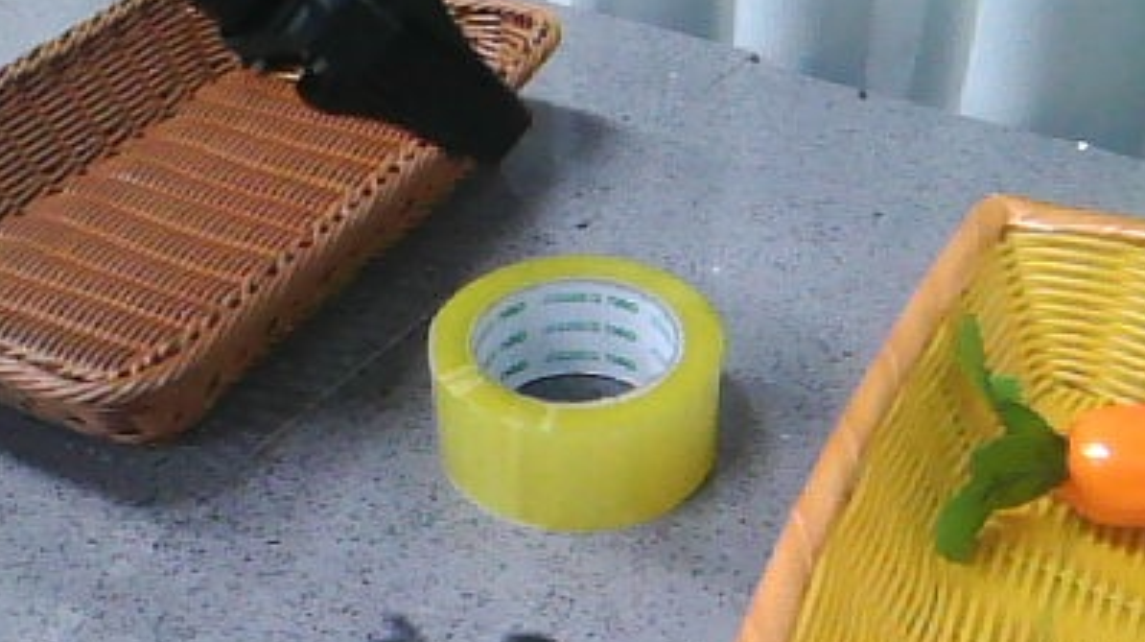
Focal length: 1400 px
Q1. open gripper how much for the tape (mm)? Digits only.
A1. 103

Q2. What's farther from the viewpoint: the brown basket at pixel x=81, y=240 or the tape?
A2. brown basket

